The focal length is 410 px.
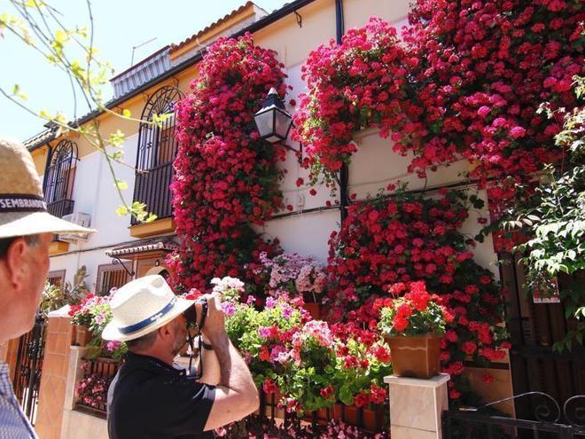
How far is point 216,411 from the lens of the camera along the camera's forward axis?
194cm

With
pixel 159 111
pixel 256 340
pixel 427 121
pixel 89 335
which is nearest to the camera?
pixel 256 340

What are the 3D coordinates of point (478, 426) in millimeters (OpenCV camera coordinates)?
(1531, 1702, 3352)

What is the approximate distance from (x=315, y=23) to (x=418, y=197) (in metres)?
3.71

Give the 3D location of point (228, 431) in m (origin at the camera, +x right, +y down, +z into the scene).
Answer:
(-0.55, 1.83, 3.55)

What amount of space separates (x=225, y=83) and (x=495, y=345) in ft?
18.7

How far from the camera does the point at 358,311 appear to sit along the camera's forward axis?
426 centimetres

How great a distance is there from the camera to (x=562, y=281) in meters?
3.95

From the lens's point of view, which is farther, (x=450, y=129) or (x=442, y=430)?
(x=450, y=129)

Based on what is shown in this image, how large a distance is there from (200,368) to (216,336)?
0.38m

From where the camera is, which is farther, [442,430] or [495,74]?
[495,74]

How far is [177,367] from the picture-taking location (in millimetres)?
2493

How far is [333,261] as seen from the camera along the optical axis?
493 cm

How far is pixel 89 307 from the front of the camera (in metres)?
5.10

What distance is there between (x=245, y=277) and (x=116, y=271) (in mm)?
4881

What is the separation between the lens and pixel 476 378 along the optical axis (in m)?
4.09

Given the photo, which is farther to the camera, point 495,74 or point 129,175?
point 129,175

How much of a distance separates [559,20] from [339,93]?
7.39 ft

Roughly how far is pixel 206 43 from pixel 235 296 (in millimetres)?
6472

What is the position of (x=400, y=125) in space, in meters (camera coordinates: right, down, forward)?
(1.20, -1.05, 4.54)

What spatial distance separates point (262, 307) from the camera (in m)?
5.74

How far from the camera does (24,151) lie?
47.5 inches

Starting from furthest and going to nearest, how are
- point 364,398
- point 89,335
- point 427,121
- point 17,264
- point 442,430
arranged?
point 89,335 > point 427,121 > point 364,398 > point 442,430 > point 17,264
